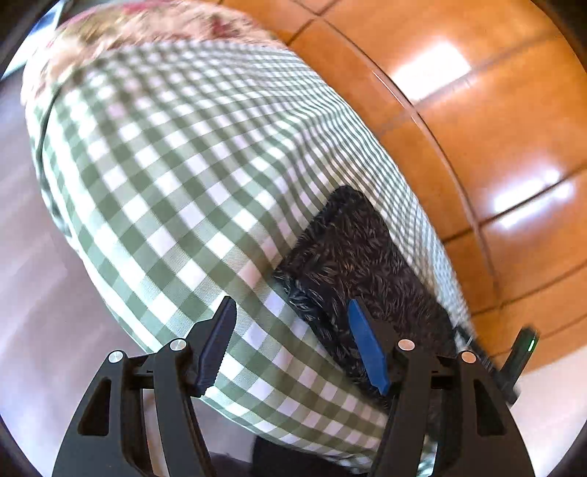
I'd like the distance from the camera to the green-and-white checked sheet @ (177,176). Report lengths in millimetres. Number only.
140

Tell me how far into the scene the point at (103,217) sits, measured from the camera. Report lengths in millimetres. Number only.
98

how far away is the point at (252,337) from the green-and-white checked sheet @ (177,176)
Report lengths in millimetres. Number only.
122

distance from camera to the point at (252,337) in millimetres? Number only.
135

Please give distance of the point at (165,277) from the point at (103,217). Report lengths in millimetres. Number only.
56

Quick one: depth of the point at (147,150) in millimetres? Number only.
130

